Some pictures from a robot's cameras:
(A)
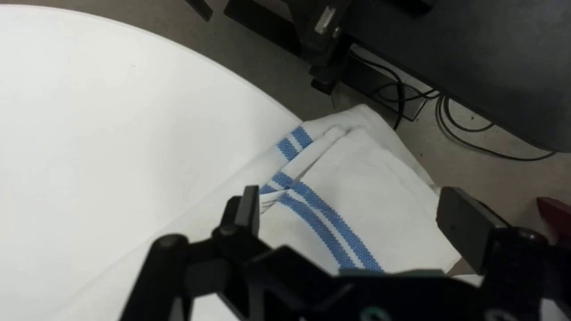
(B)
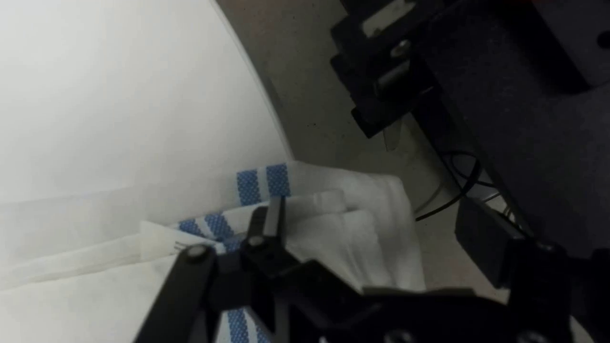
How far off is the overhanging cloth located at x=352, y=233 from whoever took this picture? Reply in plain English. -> Approximately 0.167 m.
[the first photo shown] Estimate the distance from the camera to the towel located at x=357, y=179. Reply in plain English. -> It's roughly 0.258 m from the lens.
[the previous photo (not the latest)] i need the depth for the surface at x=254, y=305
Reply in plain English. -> Looks like 0.099 m.
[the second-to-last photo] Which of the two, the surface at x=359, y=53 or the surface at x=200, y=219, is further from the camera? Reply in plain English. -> The surface at x=359, y=53 sits farther back.
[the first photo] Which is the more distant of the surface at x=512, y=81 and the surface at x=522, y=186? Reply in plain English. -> The surface at x=522, y=186, it's more distant.
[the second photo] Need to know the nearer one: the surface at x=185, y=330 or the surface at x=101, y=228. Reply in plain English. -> The surface at x=185, y=330 is the nearer one.
